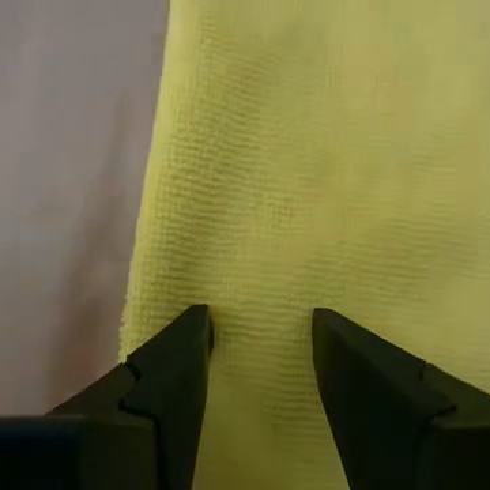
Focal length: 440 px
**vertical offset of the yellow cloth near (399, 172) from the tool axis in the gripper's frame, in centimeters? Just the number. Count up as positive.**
3.5

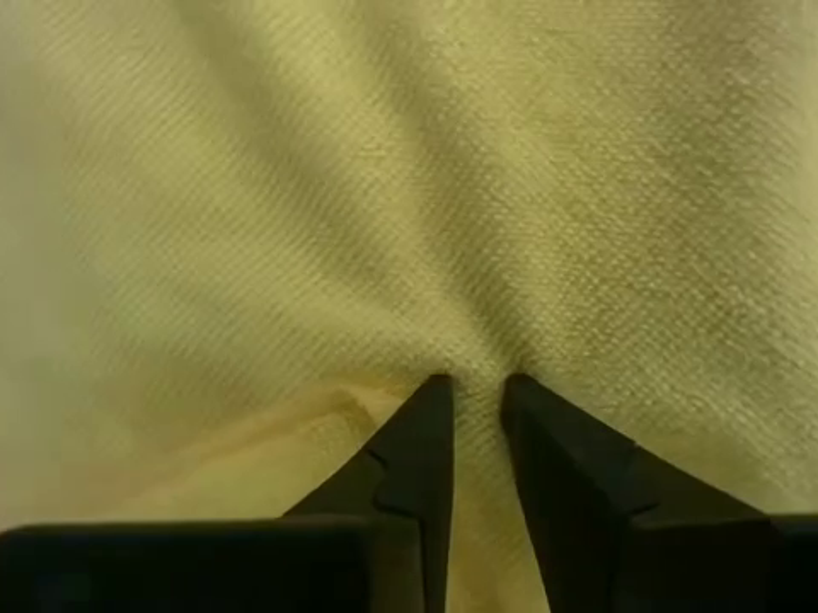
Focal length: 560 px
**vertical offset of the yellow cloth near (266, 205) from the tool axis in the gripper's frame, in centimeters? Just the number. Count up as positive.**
3.5

